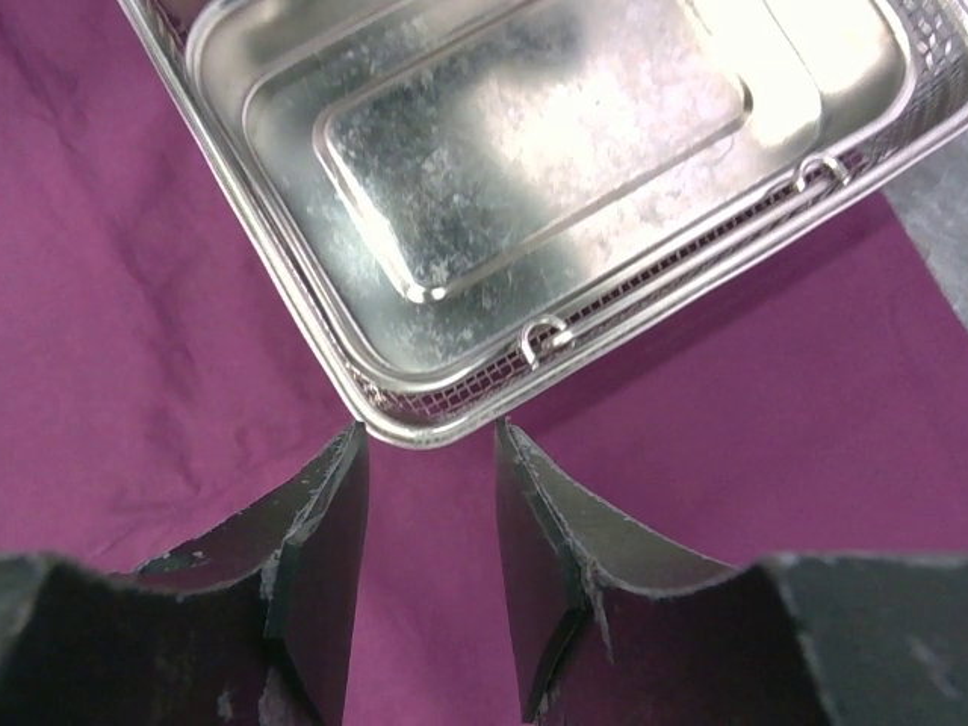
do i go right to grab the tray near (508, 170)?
yes
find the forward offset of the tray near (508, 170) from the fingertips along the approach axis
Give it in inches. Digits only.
6.1
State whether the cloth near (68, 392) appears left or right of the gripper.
left
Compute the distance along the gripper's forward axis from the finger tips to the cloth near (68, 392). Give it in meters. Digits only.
0.078
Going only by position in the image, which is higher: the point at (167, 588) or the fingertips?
the fingertips
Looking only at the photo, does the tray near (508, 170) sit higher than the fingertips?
yes
